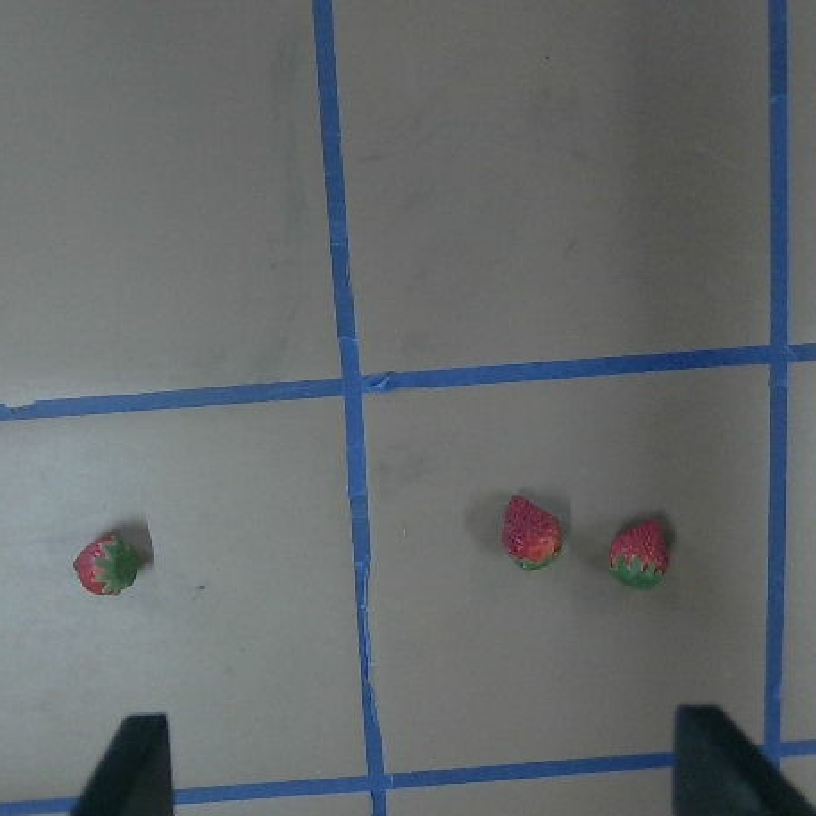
Could you estimate how far the blue tape at (338, 174) is from the fingertips of the gripper? No need to be exact.
Answer: 339 millimetres.
